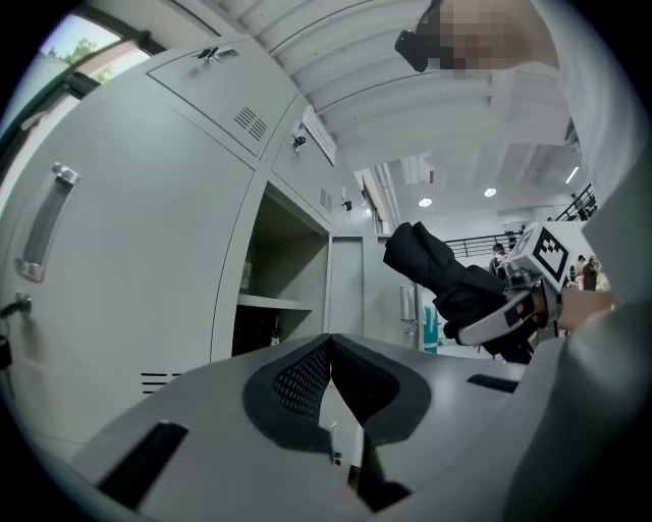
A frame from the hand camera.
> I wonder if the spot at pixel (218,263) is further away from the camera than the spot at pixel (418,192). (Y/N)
N
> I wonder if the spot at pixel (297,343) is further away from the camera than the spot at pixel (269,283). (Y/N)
N
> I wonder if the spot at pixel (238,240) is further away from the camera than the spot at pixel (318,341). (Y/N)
Y
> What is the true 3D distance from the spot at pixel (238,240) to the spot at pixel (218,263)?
48 mm
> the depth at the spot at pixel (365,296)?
392 mm
